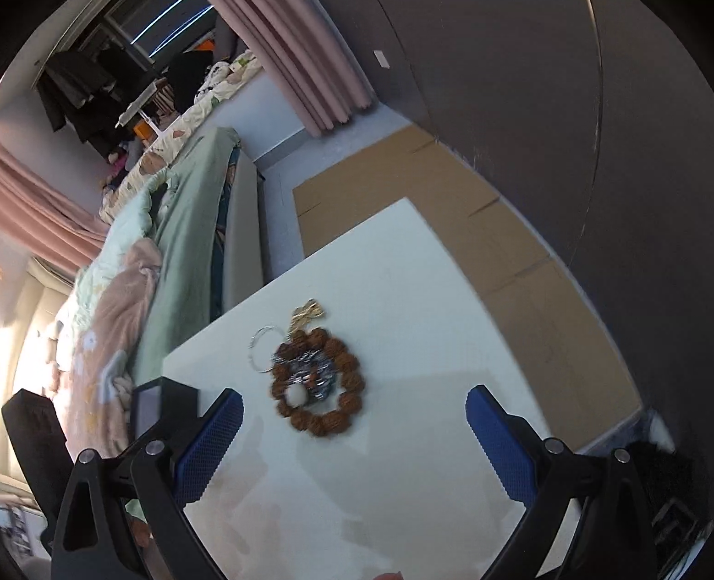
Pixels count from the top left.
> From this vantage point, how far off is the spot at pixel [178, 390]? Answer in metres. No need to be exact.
0.28 m
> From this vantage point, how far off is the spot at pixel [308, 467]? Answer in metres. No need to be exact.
0.20 m
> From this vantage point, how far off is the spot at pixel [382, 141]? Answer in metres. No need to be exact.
1.21 m
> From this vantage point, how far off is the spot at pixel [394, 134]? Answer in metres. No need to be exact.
1.20 m
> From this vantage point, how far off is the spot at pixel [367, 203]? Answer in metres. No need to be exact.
1.03 m
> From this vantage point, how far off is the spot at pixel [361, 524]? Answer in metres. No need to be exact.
0.16 m
